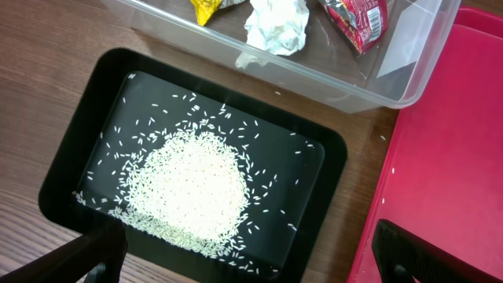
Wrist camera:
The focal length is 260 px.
What lateral offset do the fingertips have to make up to be aligned with the red wrapper @ column 358, row 16? Use cm. A rough figure will do.

right 11 cm

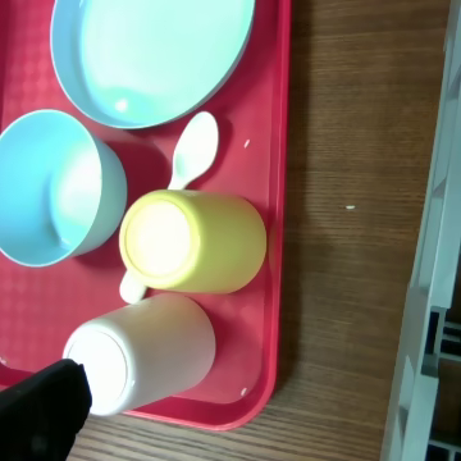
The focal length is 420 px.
What lateral offset do the fingertips have to make up to be aligned with the bowl @ column 53, row 181? Use cm. A rough figure will do.

left 19 cm

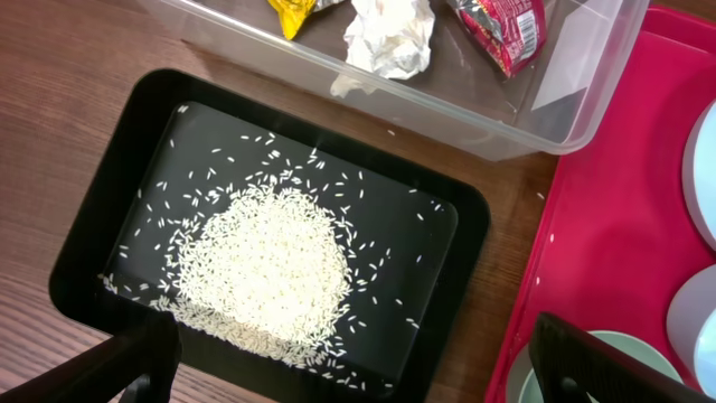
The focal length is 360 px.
What lateral offset do the fingertips have to make up to be aligned with the yellow wrapper @ column 297, row 16? Use cm. A rough figure will do.

left 5 cm

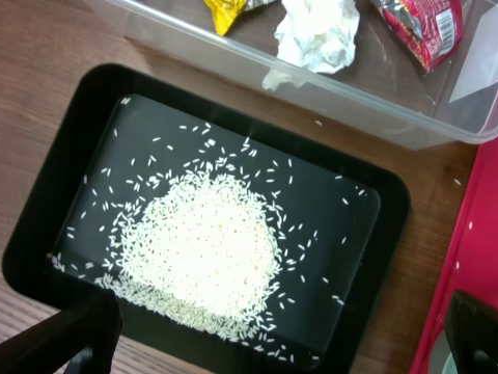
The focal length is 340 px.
What lateral offset do the fingertips have to make up to be aligned with the red wrapper @ column 424, row 21? Use cm. A rough figure will do.

right 11 cm

